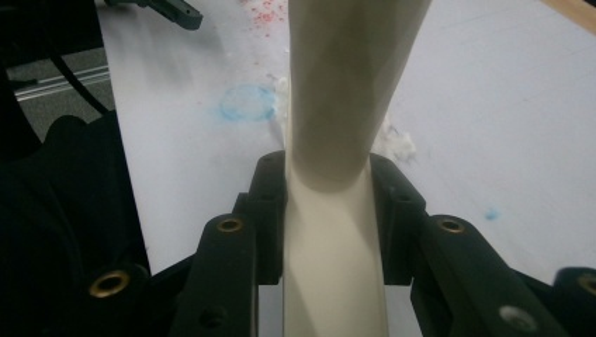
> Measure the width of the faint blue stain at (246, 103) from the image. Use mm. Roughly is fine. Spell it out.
Forty-eight millimetres
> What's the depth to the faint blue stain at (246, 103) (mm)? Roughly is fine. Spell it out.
Two hundred sixty-seven millimetres
